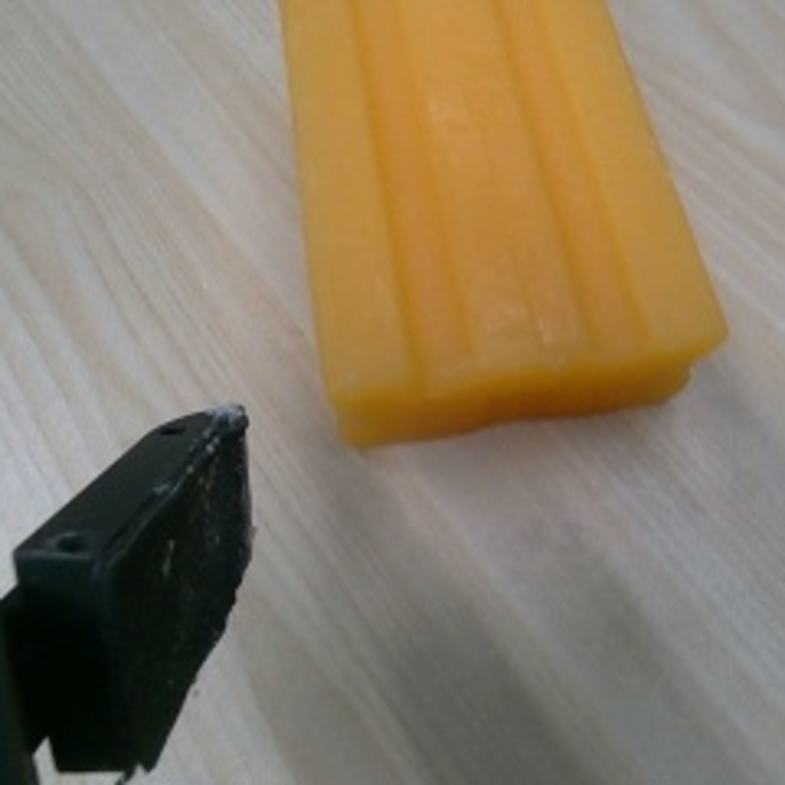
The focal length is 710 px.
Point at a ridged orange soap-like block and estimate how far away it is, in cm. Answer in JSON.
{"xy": [495, 210], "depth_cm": 13.3}
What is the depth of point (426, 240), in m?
0.130
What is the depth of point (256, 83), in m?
0.180
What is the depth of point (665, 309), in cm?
12.8
